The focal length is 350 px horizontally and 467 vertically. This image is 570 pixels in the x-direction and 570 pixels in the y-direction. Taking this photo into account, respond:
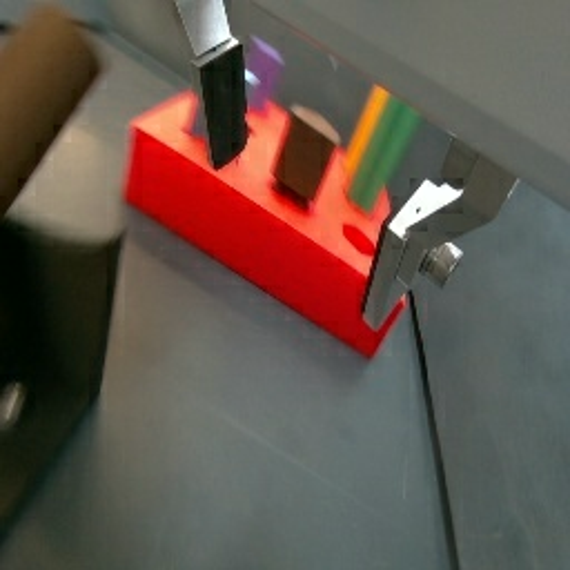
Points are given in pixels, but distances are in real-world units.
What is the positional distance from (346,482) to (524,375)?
0.16 m

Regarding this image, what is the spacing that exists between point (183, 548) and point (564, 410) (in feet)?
0.80

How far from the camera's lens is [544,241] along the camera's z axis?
1.154 feet

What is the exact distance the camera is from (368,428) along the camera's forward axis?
0.796 ft

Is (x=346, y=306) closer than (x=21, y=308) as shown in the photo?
No

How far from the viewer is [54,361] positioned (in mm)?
164

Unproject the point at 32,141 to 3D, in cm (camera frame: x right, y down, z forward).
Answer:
(-9.5, -4.1, 13.2)

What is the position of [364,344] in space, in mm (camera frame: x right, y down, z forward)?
(71, 37, 288)

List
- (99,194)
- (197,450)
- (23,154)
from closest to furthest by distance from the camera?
(23,154), (197,450), (99,194)

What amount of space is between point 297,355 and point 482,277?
22.8cm

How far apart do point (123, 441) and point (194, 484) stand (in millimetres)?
37

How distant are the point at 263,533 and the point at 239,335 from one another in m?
0.10

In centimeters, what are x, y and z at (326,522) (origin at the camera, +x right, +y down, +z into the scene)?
(2.6, 9.6, 18.6)

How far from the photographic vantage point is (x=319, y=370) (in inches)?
10.15

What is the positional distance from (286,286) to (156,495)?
15.6 centimetres

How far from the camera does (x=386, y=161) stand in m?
0.33

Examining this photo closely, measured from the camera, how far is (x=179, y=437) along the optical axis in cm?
18.0

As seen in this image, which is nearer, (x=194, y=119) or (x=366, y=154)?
(x=194, y=119)

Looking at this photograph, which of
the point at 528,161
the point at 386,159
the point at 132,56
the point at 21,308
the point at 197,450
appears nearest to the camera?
the point at 528,161

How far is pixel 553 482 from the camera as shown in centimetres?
20.2

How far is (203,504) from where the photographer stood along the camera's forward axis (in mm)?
164

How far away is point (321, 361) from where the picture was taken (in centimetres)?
26.5

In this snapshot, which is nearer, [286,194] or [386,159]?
[286,194]
